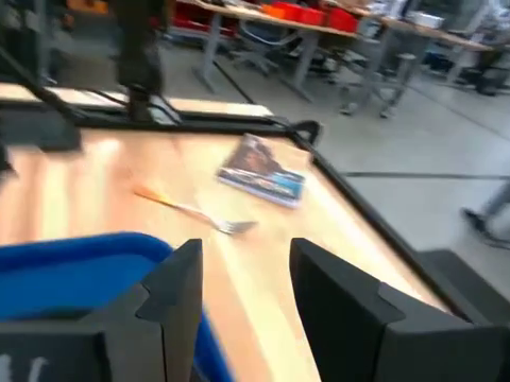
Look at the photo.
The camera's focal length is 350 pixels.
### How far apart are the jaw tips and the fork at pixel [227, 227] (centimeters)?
Around 41.1 centimeters, I'd say.

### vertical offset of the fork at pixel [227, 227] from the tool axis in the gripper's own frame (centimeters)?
You'd move 17.4 centimeters down.

